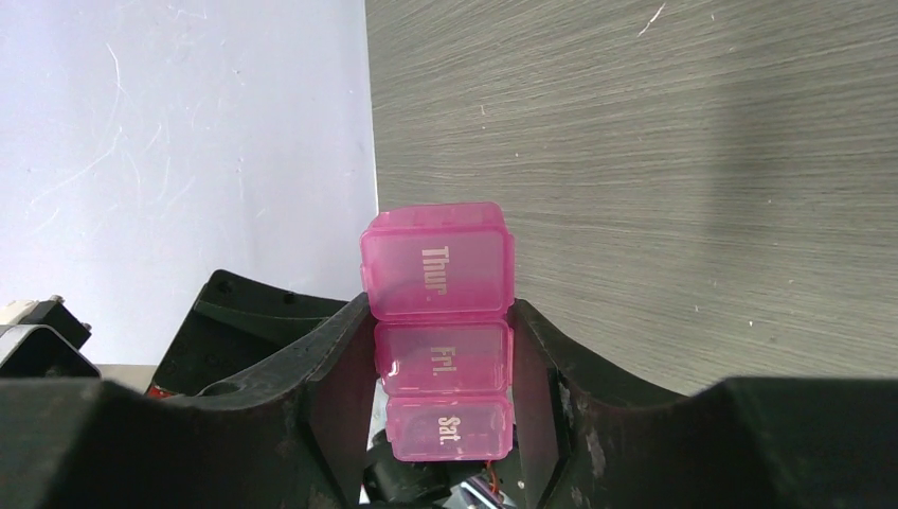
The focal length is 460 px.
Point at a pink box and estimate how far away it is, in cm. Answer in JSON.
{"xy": [437, 248], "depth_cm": 12.2}
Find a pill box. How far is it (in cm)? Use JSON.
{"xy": [444, 360], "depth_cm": 13.6}
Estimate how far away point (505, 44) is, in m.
0.429
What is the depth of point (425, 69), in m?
0.538
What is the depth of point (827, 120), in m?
0.246
